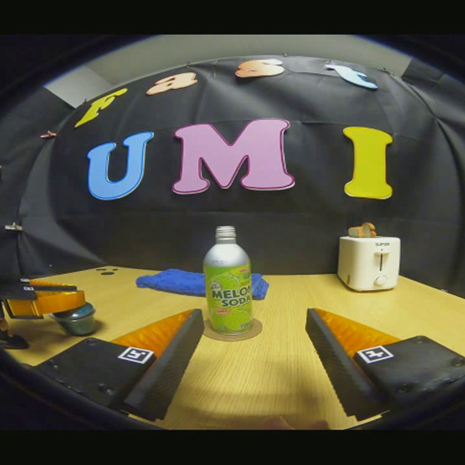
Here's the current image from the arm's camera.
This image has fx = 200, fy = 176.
Next: the white toaster seen at (370, 254) or the round brown coaster seen at (229, 338), which is closer to the camera?
Answer: the round brown coaster
Does the green label seen at (226, 278) surpass 0.1 metres in width? (yes/no)
Answer: no
For the log: distance between the white toaster seen at (370, 254) and the round brown coaster seen at (229, 338)? Roughly is fine.
Answer: 0.35 metres
